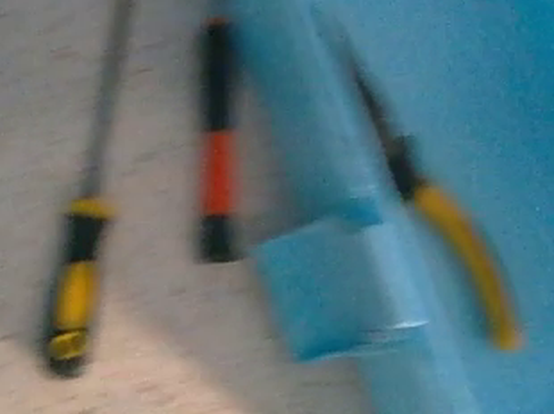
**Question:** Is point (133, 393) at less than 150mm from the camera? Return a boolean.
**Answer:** false

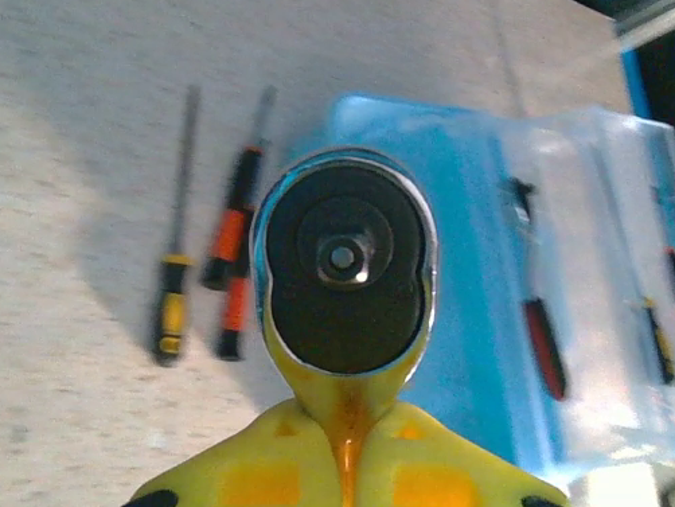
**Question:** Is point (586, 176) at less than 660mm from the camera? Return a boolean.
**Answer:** true

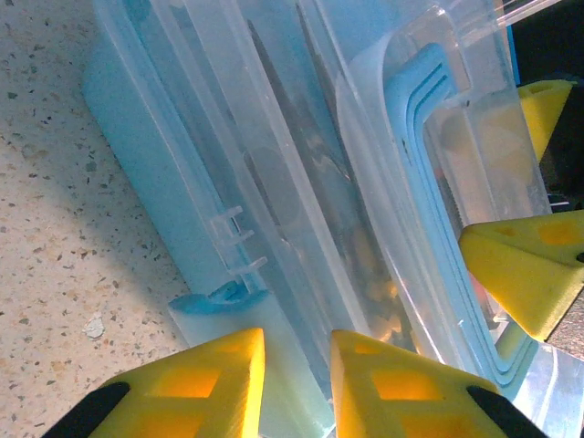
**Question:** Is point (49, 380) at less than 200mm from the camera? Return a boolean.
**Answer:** true

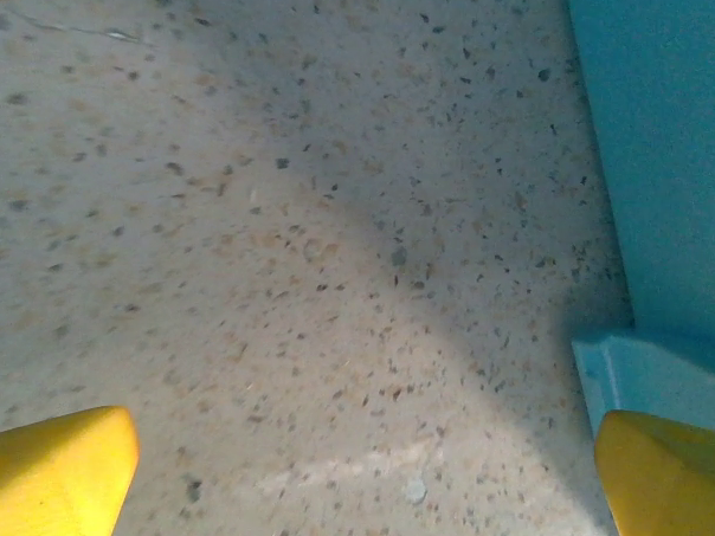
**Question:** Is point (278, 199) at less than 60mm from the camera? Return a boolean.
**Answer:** false

